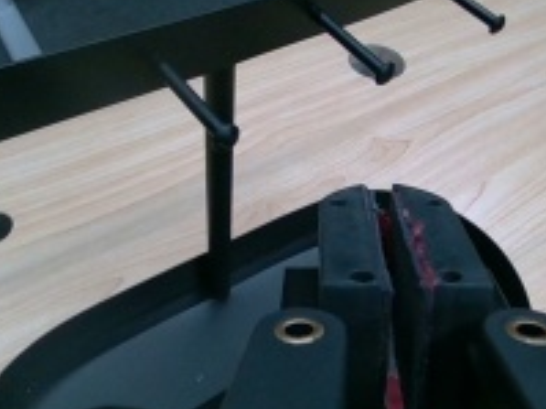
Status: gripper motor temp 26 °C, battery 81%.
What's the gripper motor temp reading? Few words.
26 °C
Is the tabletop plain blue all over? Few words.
No, it's light wood grain.
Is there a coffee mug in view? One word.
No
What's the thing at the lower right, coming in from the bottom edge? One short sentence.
It's the robot's gripper, with its two jaws close together.
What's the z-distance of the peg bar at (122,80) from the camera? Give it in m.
about 0.187 meters
